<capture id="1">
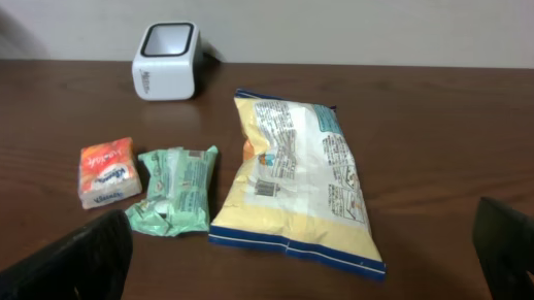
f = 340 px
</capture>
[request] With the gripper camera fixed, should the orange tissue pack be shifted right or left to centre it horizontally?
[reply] right
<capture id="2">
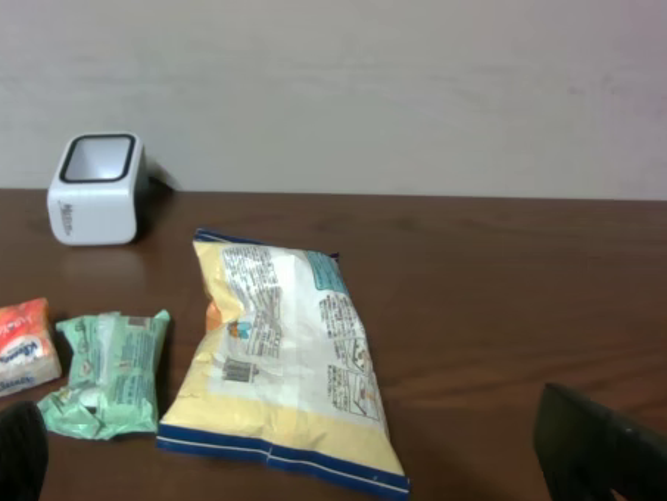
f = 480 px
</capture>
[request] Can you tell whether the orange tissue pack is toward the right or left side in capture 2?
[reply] left
